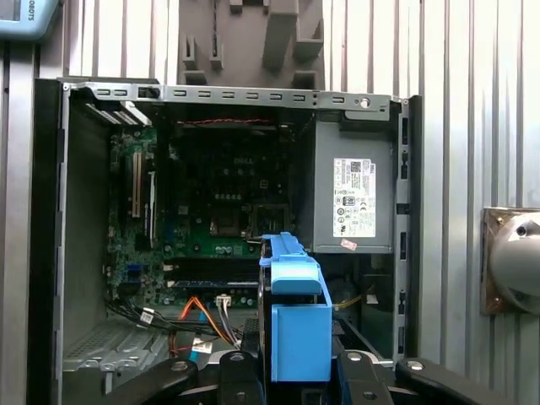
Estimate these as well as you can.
The distance from the camera to the white label at (x=355, y=175) comes out to 331mm.
The distance of the small white sticker at (x=201, y=346) from the white label at (x=355, y=175) is about 277mm.
From the image, the width of the white label at (x=355, y=175) is estimated at 42mm.
Measured end to end, the white label at (x=355, y=175) is approximately 77mm.
